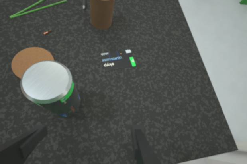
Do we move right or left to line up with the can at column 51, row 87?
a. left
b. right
a
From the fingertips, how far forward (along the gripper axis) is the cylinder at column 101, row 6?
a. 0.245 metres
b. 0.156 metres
a
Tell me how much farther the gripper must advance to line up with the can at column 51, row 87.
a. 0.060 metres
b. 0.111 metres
a
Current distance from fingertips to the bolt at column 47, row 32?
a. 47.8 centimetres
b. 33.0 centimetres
b
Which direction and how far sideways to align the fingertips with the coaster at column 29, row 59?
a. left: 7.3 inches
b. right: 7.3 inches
a
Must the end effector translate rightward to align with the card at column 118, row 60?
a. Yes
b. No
a
